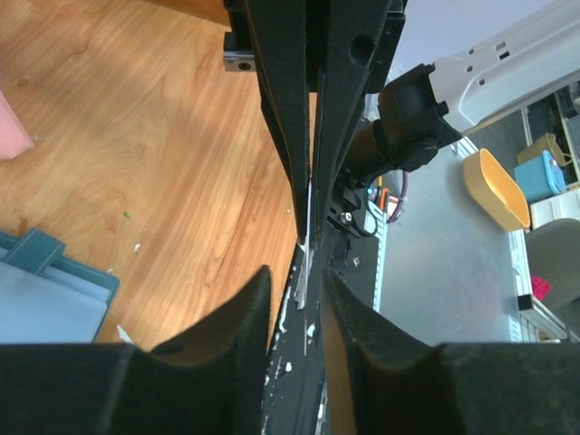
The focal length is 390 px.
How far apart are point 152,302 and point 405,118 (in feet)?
0.953

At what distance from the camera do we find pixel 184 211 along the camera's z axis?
33.0 cm

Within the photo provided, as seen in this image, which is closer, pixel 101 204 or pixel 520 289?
pixel 101 204

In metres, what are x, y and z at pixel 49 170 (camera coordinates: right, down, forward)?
(-0.167, -0.032, 0.273)

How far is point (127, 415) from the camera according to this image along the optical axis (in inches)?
1.20

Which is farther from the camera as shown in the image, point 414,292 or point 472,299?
point 472,299

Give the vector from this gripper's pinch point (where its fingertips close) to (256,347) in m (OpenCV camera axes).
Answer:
(-0.009, 0.004, -0.076)

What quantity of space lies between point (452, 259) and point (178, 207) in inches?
17.76

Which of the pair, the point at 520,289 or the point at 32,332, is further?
the point at 520,289

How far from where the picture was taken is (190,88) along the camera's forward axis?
38.0 cm

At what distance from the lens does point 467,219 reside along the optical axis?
0.691 metres

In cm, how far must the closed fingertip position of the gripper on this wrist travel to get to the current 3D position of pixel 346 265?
29.4

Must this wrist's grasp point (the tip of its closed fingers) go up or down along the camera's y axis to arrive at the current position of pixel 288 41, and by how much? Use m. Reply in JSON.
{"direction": "up", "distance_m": 0.078}

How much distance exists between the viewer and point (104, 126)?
1.017 ft

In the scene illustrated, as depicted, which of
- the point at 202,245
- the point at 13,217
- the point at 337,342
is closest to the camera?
the point at 337,342

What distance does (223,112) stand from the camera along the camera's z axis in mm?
398

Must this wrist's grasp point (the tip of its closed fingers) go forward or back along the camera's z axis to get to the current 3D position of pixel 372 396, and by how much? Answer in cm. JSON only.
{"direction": "back", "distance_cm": 10.1}

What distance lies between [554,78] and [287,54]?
0.307 meters

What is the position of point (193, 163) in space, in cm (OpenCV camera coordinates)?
(-8.6, -4.8, 35.3)

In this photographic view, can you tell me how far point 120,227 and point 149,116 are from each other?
0.350 feet

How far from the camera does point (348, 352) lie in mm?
69

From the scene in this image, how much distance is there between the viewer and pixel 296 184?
0.155 meters

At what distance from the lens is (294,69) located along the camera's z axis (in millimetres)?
134

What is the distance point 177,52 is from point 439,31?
48.3 cm

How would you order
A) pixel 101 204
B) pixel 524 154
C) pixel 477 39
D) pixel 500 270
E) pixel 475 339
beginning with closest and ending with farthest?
pixel 101 204 < pixel 475 339 < pixel 477 39 < pixel 500 270 < pixel 524 154

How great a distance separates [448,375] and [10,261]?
26.2cm

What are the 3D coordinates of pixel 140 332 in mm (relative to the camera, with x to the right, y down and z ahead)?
(-105, 81, 276)
